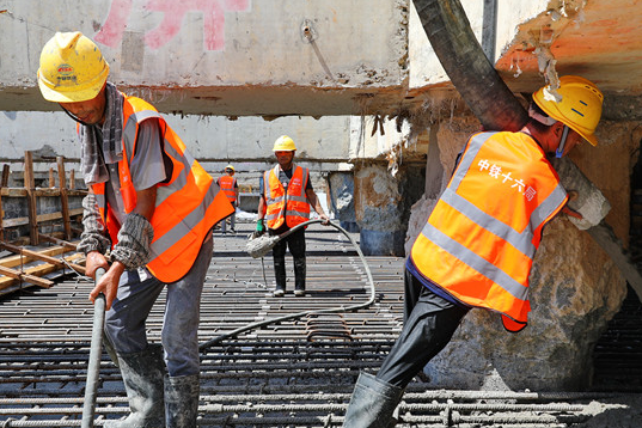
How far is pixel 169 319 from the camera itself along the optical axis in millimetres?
2393

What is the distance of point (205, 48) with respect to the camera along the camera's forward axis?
3101 mm

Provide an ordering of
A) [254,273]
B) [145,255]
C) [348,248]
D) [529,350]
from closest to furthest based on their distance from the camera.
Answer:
[145,255] < [529,350] < [254,273] < [348,248]

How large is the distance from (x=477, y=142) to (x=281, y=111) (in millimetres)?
1833

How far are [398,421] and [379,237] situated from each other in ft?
27.3

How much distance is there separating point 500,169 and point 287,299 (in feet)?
13.6

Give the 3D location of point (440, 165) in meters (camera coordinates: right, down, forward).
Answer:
(0.72, -0.29, 3.61)

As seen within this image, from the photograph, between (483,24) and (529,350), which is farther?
(529,350)

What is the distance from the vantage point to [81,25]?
3.07 m

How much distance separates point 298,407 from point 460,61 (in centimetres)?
185

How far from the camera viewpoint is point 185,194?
96.7 inches

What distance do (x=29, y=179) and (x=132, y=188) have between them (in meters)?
7.72

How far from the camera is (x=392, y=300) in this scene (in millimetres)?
6098

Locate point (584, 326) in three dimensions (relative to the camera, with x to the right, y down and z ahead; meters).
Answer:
(1.44, 0.62, 3.23)

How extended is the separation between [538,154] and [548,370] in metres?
1.46

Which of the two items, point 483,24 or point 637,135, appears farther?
point 637,135

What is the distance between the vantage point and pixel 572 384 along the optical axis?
328 cm

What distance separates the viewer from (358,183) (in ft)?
38.4

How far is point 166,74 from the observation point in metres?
3.10

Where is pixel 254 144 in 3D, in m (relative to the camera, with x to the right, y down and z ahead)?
(-1.17, -1.22, 10.59)

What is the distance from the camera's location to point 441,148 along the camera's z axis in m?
3.45

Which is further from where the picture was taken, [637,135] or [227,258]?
[227,258]

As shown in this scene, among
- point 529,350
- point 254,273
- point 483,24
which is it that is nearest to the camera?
point 483,24
